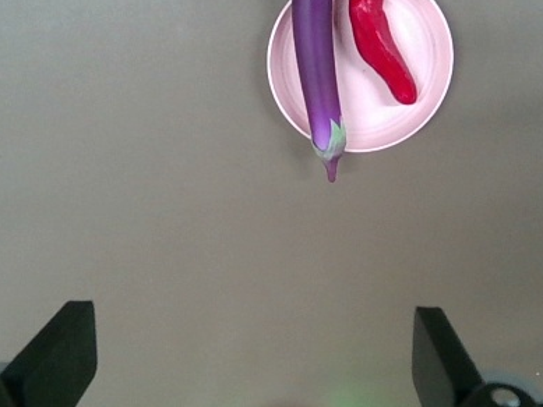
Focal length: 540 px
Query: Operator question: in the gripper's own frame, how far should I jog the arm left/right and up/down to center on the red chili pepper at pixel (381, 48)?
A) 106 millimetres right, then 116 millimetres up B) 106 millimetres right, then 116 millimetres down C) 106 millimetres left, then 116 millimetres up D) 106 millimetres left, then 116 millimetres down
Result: A) 106 millimetres right, then 116 millimetres up
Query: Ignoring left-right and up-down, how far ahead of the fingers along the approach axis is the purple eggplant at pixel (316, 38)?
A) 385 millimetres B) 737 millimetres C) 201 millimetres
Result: A) 385 millimetres
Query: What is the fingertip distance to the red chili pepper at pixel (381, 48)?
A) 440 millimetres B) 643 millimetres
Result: A) 440 millimetres
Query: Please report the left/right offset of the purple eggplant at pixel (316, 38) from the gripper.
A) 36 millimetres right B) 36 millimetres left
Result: A) 36 millimetres right
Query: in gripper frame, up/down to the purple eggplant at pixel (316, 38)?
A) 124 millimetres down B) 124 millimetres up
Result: B) 124 millimetres up
